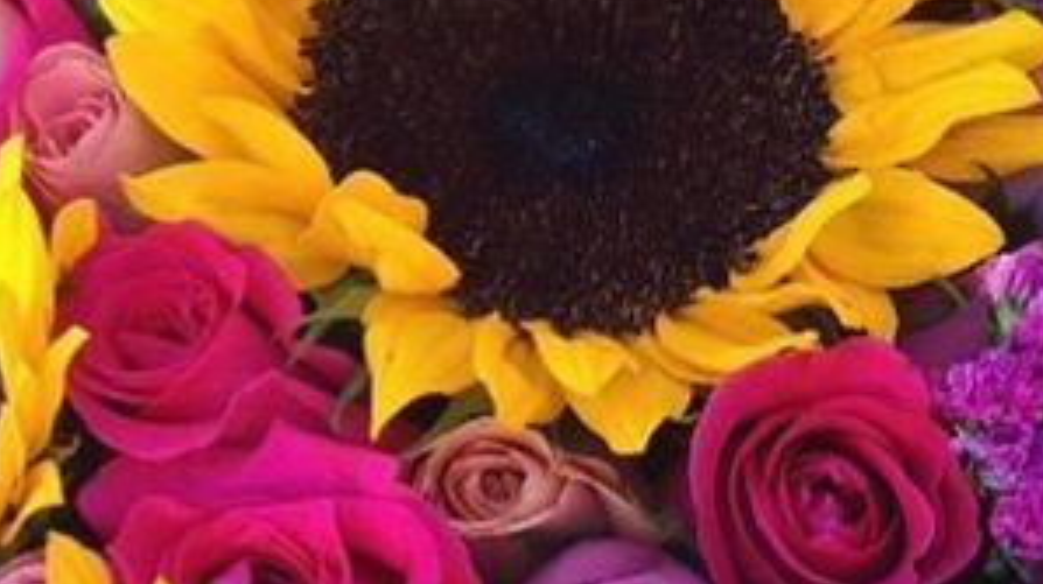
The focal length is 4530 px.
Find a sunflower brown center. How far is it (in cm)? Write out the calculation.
Location: (568, 106)
Edge pixels: (309, 36), (820, 183)
Span in pixels = sqrt((820 - 309)**2 + (183 - 36)**2) = 532 px
Real span ~ 7.4 cm
Depth = focal length * real span / span in pixels = 4530 * 7.4 / 532 = 63.0 cm
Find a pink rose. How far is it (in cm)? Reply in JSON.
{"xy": [288, 540], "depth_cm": 59.8}
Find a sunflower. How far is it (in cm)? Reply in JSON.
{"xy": [558, 71], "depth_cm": 63.5}
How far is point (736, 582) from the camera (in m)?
0.61
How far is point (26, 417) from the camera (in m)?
0.61
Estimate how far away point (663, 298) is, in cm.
61.9
